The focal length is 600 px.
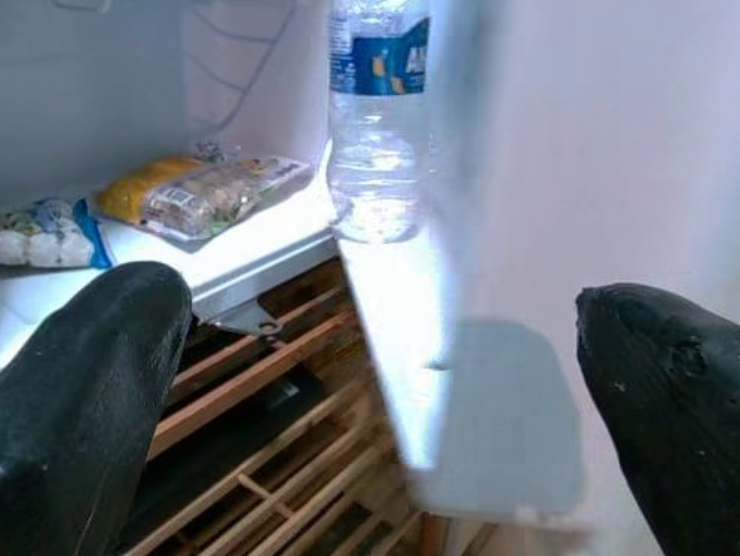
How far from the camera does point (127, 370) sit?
72 mm

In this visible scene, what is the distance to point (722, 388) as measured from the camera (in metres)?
0.071

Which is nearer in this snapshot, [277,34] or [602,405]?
[602,405]

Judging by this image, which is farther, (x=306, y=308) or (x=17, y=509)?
(x=306, y=308)

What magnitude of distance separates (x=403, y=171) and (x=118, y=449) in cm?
36.7

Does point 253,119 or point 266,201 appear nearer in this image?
point 266,201

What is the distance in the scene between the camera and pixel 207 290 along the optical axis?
434 millimetres

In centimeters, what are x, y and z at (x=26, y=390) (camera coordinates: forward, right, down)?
(6.1, -3.6, 1.2)

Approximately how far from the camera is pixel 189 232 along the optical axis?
47.3 centimetres

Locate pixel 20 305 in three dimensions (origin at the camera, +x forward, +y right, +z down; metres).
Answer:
(0.376, -0.227, 0.018)

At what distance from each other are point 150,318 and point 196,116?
56.3cm

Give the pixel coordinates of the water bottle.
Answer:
(379, 72)

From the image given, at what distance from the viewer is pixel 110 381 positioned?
68mm

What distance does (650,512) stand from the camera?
0.084 metres

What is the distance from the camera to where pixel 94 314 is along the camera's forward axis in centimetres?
7.3

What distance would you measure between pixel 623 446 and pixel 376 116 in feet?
1.084

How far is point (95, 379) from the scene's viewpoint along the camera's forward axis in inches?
2.56
